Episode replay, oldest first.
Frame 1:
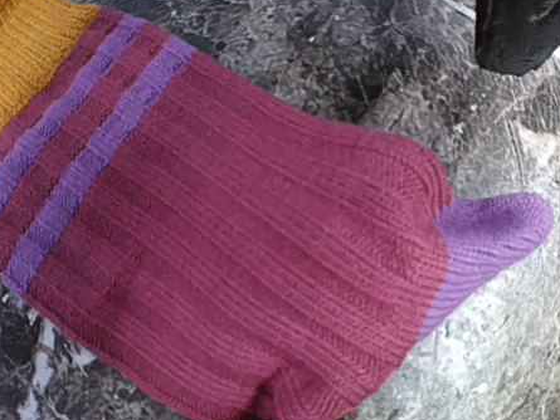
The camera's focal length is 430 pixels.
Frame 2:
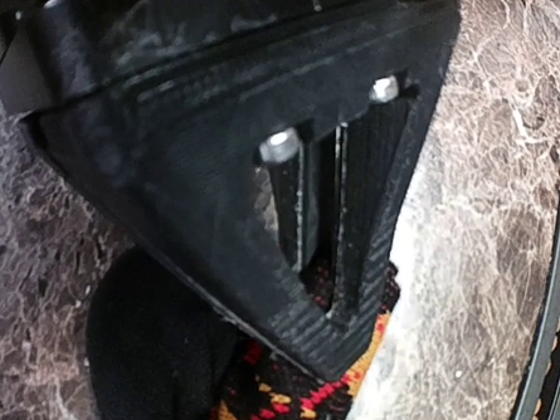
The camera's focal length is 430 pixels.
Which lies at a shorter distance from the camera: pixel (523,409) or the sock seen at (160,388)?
the sock seen at (160,388)
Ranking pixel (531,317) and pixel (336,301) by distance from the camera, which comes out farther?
pixel (531,317)
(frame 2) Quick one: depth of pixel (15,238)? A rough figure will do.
around 111 mm
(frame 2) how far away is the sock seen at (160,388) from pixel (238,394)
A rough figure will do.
around 26 mm
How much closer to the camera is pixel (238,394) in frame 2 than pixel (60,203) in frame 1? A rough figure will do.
23 mm
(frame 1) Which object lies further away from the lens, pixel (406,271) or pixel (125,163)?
pixel (125,163)
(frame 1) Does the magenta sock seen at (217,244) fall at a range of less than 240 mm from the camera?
yes
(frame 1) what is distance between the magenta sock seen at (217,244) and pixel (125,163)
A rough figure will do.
around 35 mm
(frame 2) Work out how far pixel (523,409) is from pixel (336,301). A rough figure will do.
around 98 mm
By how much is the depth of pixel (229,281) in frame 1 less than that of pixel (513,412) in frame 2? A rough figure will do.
29 mm
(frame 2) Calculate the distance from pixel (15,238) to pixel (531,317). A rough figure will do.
around 172 mm
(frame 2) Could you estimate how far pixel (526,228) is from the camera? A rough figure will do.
around 142 mm
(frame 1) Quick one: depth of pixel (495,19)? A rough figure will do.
around 71 mm
